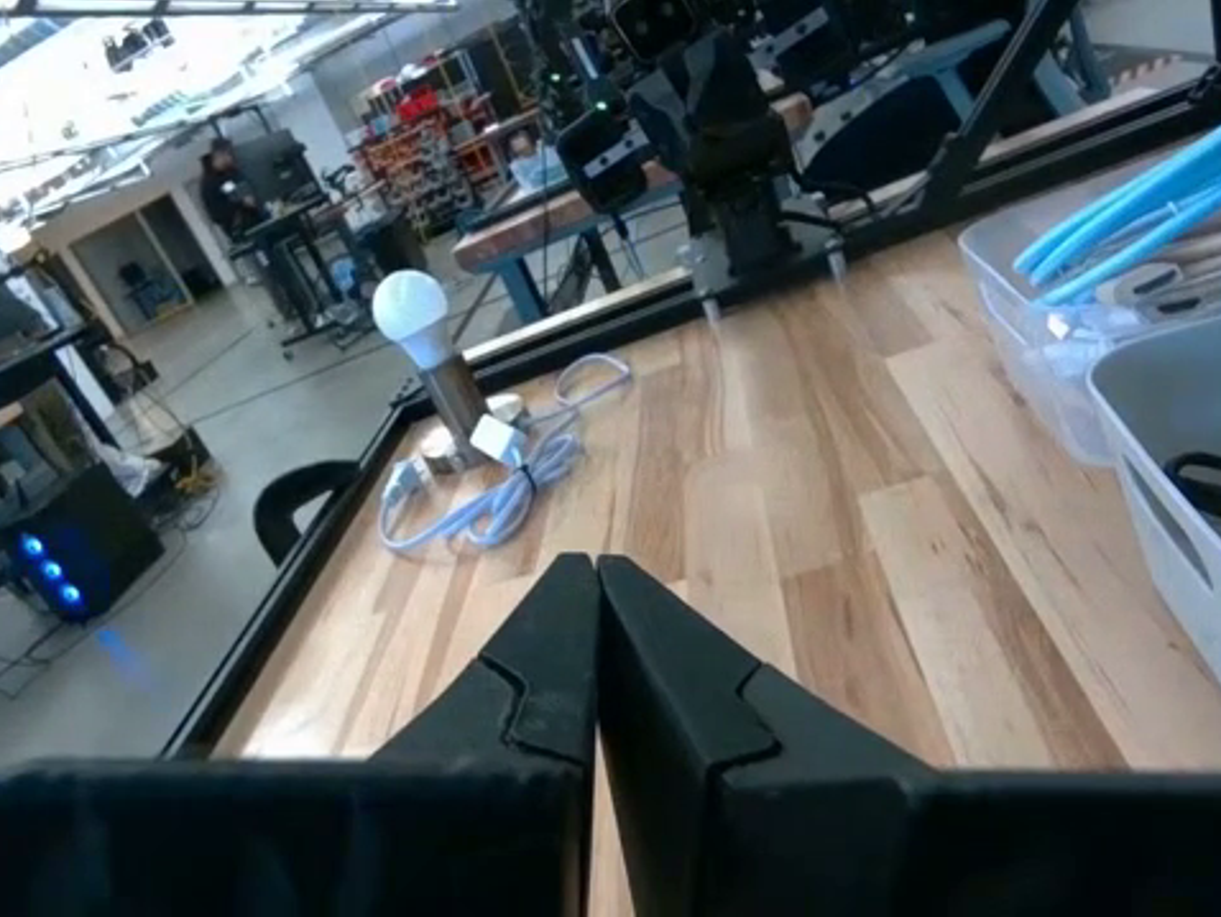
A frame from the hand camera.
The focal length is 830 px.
> Sliding the camera sideways to get the bulb near (407, 302) out of the shot quickest, which way should it move, right or left?
Right
> If the hand sits mid-frame, which side of it, right or left, has less room to spare because of the bulb near (407, 302)?
Left
